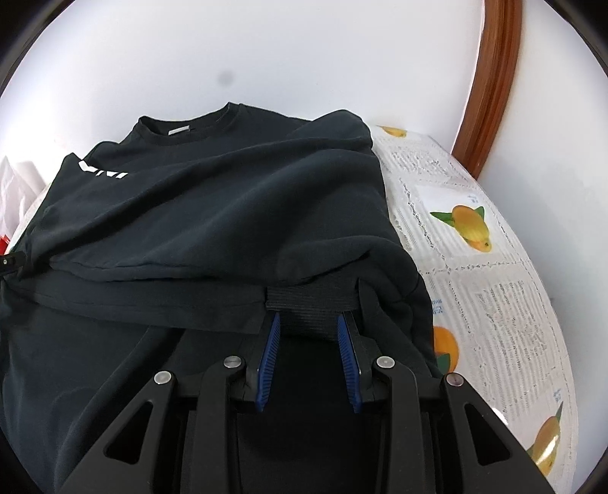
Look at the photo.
1. If I'm looking through this camera, how far away is the ribbed hem at (310, 304), in centimetres? Return JSON.
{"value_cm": 11.6}
2. Need depth of the spot at pixel (393, 113) from the camera. Answer in centimetres. Return JSON.
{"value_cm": 33.6}
3. Has the spot at pixel (317, 186) got more than 7.5 centimetres of space between it and the camera? Return JSON.
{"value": true}
4. Work out how far the spot at pixel (408, 130) is from the camera's viewpoint. Answer in centimetres. Return JSON.
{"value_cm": 35.9}
5. What distance is the spot at pixel (173, 127) from the camera at, in centimetres? Return JSON.
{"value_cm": 29.0}
6. Judging from the image, how far is the spot at pixel (173, 127) from the ribbed hem at (310, 304), in centimetres? Return JSON.
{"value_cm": 36.4}
7. How far does the spot at pixel (201, 110) sit from the spot at pixel (408, 130), in centimetres? Return JSON.
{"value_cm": 36.3}
8. How far off is the spot at pixel (424, 98) from whoever took this picture, in centimetres? Return JSON.
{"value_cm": 30.9}
